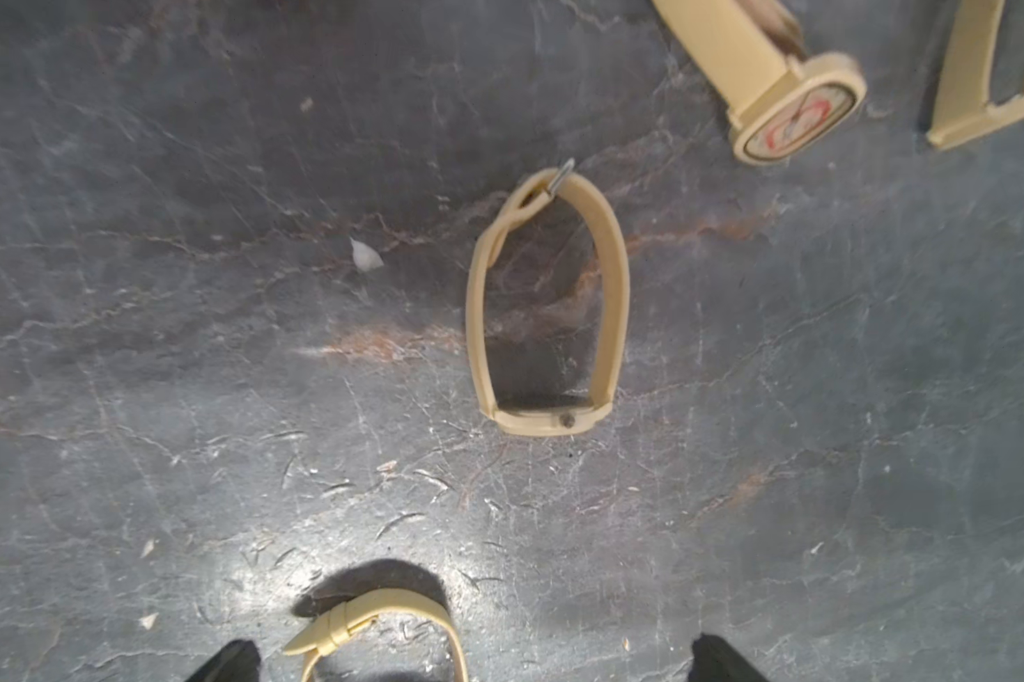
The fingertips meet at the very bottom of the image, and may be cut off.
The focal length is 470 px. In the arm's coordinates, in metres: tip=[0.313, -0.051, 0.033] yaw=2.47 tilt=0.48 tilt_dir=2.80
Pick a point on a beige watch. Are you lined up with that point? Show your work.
Beige watch: at (788, 94)
Going straight down, the gripper lands at: (412, 562)
Offset right in the picture ≈ 0.093 m
Offset up in the picture ≈ 0.110 m
Picture right, in the arm's axes = (cos(yaw), sin(yaw)) = (cos(2.47), sin(2.47)) = (-0.783, 0.622)
Picture up, in the arm's axes = (-sin(yaw), cos(yaw)) = (-0.622, -0.783)
Move = offset right * picture right + offset up * picture up = 0.093 * (-0.783, 0.622) + 0.110 * (-0.622, -0.783) = (-0.141, -0.028) m
New position = tip + move = (0.313, -0.051) + (-0.141, -0.028) = (0.172, -0.079) m
Distance to move = sqrt((-0.141)^2 + (-0.028)^2) = 0.144 m
Lined up (within 0.02 m)? 0.144 >= 0.02, so no
